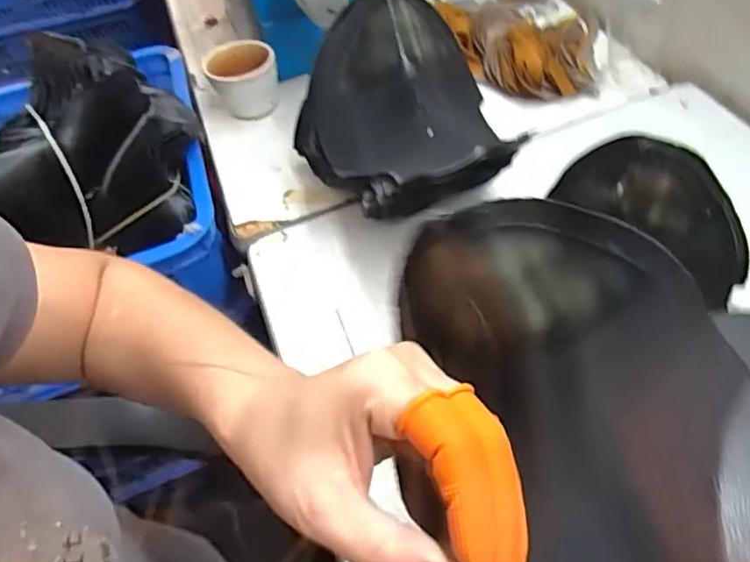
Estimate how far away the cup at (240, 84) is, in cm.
71.9
